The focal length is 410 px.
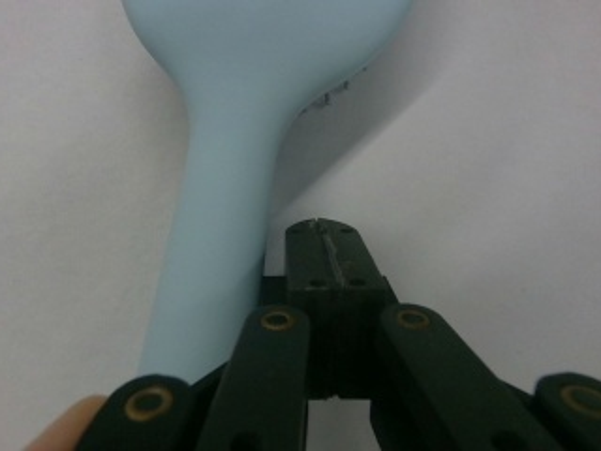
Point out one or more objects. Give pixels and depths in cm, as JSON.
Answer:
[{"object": "brush handle", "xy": [220, 245], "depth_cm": 9.4}]

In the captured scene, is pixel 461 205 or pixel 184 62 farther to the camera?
pixel 461 205

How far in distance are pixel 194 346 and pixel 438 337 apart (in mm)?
45

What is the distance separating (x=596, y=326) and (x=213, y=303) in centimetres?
10.5

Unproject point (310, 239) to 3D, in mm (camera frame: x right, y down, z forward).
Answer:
(2, 3, 93)

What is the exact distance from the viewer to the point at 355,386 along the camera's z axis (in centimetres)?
7.8

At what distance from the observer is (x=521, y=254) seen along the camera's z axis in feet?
0.385

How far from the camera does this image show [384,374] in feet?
0.234

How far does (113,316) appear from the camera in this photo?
12.1 centimetres

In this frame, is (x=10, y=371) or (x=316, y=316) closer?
(x=316, y=316)

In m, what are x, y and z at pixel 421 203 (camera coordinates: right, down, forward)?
(0.035, -0.006, 0.121)

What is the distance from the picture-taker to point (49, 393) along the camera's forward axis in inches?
4.66

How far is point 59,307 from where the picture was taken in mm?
122

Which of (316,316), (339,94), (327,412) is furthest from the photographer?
(339,94)

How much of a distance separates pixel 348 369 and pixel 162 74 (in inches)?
4.24

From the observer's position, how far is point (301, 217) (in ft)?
0.401

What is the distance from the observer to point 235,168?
9.5 cm

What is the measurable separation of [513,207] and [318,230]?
59 mm
